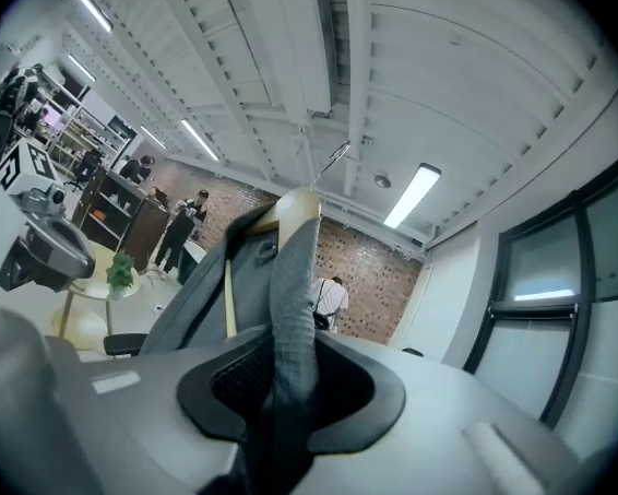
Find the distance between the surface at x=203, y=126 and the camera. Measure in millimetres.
2769 millimetres
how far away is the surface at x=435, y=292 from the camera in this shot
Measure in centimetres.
182.3 centimetres
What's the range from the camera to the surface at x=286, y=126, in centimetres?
202.6 centimetres
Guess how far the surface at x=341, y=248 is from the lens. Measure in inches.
112.8 inches
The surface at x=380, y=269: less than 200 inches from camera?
yes
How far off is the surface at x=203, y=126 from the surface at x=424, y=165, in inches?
164.4 inches
